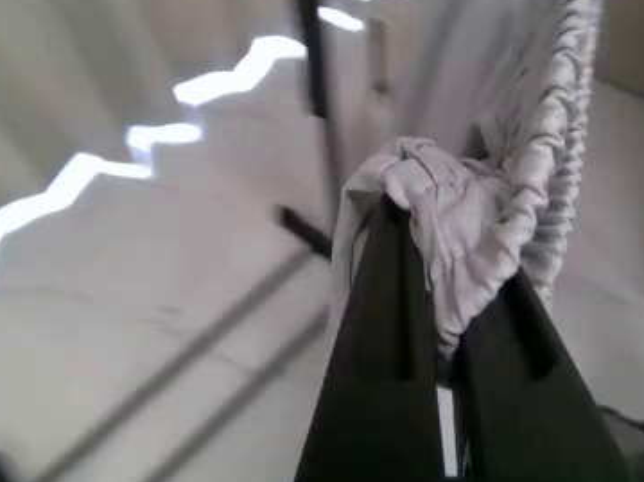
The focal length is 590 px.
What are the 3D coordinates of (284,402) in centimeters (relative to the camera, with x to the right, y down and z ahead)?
(-6.7, 30.1, 110.9)

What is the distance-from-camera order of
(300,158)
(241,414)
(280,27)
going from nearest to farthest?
1. (241,414)
2. (300,158)
3. (280,27)

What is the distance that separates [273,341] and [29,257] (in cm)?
60.8

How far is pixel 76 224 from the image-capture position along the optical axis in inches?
55.39

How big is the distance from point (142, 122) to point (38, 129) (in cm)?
24.3

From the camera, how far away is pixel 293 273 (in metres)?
1.268

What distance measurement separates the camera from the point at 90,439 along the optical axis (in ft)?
3.639

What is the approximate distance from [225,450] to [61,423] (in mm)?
315

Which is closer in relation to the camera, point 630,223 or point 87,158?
point 630,223

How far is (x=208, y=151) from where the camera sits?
151.3 cm

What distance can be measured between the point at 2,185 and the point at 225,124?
1.744 feet

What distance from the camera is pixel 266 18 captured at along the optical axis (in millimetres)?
1630

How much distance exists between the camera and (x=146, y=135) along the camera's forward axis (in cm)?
151.7

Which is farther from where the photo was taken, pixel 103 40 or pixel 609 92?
pixel 609 92

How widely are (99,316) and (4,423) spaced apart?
0.250 metres

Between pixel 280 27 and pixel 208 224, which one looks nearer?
pixel 208 224

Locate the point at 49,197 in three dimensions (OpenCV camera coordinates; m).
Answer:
(-0.643, -0.104, 1.439)

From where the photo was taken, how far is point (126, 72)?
138.4cm

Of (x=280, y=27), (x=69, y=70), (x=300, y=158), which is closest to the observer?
(x=69, y=70)

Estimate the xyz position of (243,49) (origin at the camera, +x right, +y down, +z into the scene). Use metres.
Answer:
(-0.216, -0.534, 1.621)

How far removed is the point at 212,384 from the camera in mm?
1146

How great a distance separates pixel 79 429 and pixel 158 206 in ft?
1.710

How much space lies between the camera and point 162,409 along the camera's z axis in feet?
3.706
